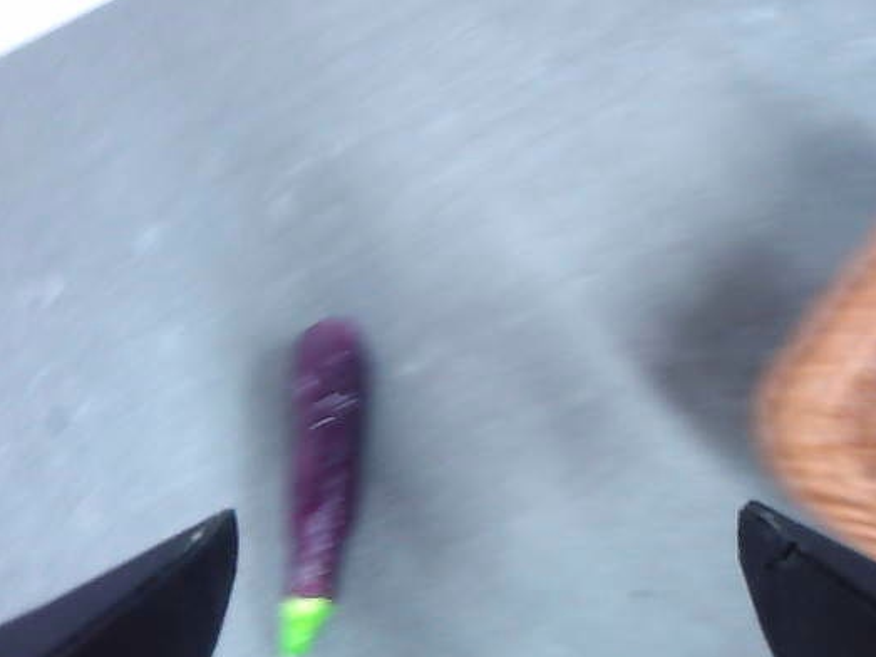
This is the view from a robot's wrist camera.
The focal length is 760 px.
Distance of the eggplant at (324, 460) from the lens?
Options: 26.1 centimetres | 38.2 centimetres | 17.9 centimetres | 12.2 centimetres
38.2 centimetres

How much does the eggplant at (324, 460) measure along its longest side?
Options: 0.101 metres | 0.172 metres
0.172 metres

